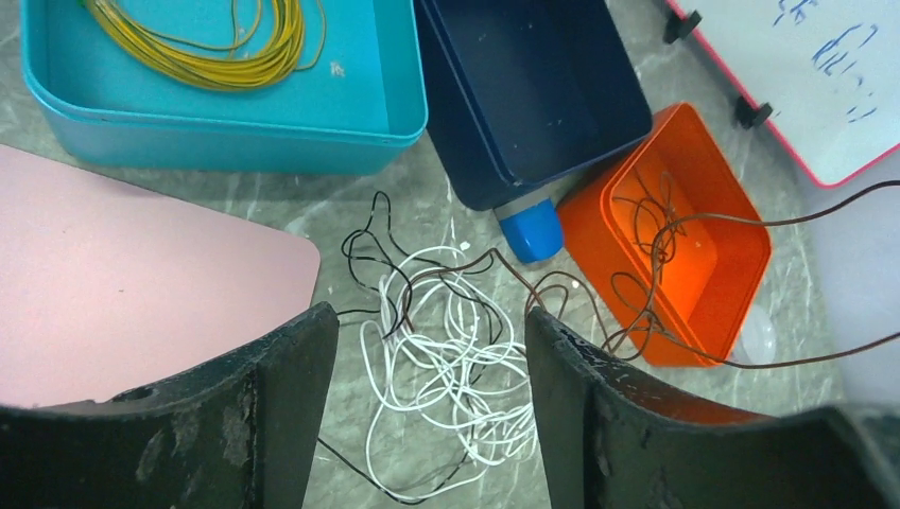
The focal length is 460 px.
Which direction in the picture, left or right, would the yellow coil travel if it were pushed directly toward the gripper?
right

Which side of centre would the yellow coil appear on in a copy of this photo wrongly mirrored left-to-right twice, left or right?
left

Is the orange tray at column 676, row 170 closer to the image's right edge than to its left edge?
yes

From the camera's view, which side of the gripper, left or right, is the same side the blue eraser is on?
right

